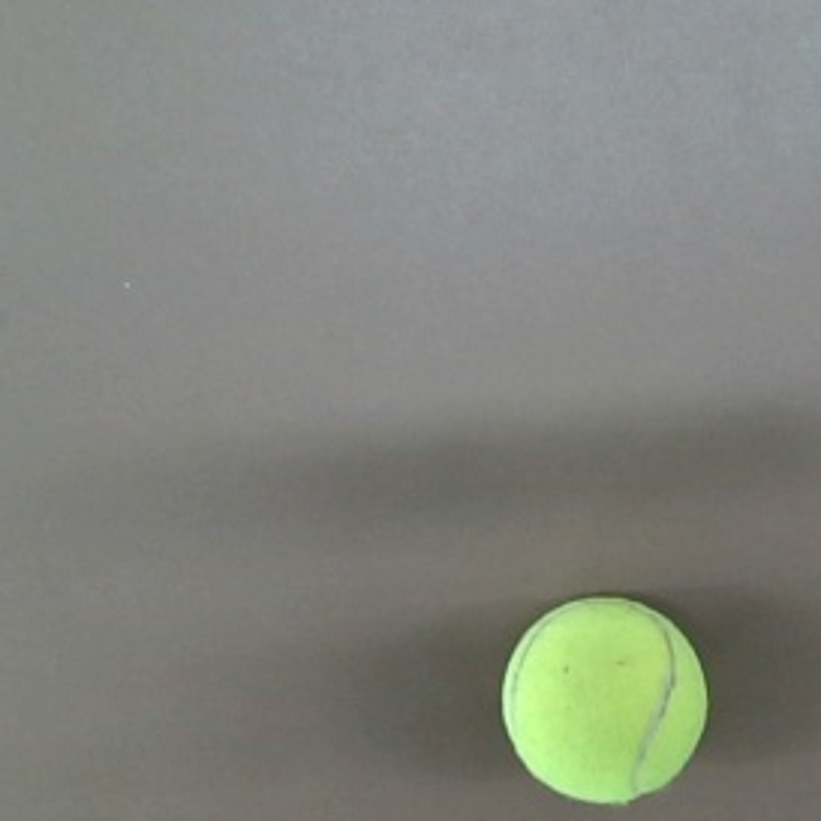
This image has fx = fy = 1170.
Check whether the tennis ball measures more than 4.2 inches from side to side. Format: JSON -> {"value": false}
